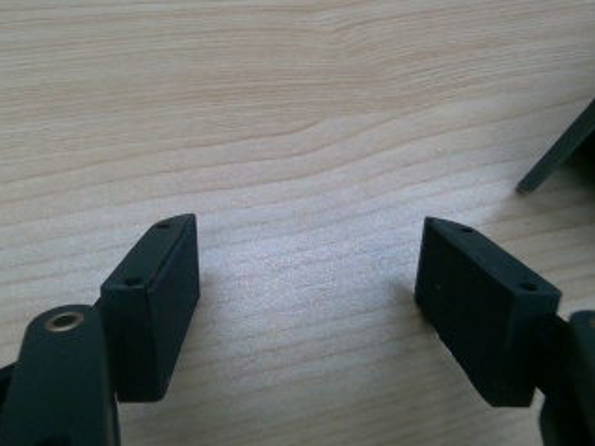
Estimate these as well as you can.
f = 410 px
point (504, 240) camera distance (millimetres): 123
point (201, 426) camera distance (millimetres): 93
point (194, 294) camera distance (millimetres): 99
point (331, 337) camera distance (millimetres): 106
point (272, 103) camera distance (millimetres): 145
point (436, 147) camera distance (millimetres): 139
